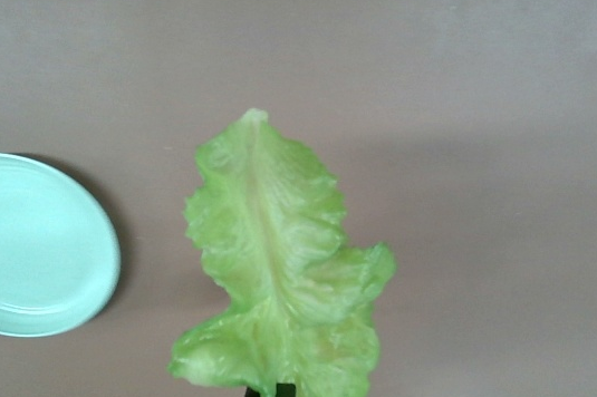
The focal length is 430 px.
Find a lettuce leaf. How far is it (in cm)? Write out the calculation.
Pixel: (266, 214)
Edges: (202, 261), (378, 293)
Size in pixels = √((378 − 202)² + (293 − 261)²) = 179 px
Actual size ≈ 5.9 cm
Distance from the camera = focal length × actual size / size in pixels = 430 × 5.9 / 179 = 14.2 cm
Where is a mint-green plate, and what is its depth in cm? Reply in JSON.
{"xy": [32, 253], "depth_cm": 45.4}
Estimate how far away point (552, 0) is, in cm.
43.4
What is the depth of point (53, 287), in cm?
47.0
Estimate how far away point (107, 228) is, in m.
0.44
